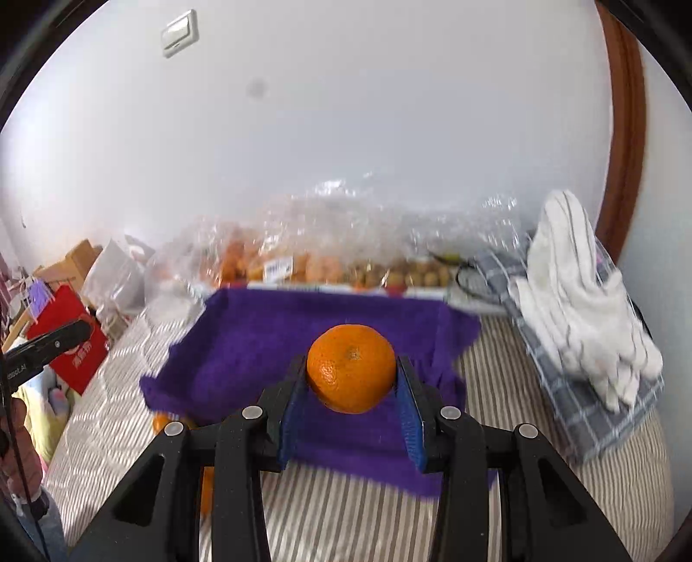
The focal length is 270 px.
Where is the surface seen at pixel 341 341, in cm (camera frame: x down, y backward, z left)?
(1.9, -10.8, 0.4)

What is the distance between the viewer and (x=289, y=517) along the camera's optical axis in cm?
16.7

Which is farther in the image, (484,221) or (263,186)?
(263,186)

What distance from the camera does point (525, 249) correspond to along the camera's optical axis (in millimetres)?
334

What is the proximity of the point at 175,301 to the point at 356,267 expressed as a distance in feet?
1.175

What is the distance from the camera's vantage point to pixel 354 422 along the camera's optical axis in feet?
0.785

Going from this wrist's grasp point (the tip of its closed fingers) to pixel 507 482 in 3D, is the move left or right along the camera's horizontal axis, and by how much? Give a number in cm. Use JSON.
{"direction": "right", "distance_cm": 4.5}

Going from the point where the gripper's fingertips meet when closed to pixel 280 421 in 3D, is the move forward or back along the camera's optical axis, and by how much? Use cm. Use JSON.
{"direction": "back", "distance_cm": 5.6}

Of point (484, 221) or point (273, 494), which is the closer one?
point (273, 494)

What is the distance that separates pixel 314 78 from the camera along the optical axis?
31.2 centimetres

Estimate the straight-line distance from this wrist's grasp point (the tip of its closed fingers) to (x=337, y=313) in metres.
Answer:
0.227

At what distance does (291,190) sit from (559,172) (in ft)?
1.593

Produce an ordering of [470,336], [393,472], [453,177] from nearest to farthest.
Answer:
[393,472]
[470,336]
[453,177]

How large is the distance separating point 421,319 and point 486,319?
0.102 meters

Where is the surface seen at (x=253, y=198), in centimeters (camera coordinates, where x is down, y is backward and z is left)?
(-18.2, -46.1, 18.4)

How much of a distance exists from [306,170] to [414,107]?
20.7 centimetres

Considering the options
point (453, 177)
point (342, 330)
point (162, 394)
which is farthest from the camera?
point (453, 177)

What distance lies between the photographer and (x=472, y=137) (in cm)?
33.4

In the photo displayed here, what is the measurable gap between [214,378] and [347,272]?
24.6cm

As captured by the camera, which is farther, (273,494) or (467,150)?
(467,150)

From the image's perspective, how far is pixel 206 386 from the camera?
0.929 feet

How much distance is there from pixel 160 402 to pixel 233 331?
0.499 feet

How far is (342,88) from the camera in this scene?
1.047 feet

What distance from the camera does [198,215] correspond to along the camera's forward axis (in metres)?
0.504

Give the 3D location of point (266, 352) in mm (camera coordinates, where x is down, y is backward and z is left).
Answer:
(75, -322, 106)

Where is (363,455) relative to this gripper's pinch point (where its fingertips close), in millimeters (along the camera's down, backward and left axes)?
(90, -54, -9)

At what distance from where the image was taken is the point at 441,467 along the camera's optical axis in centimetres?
6.3
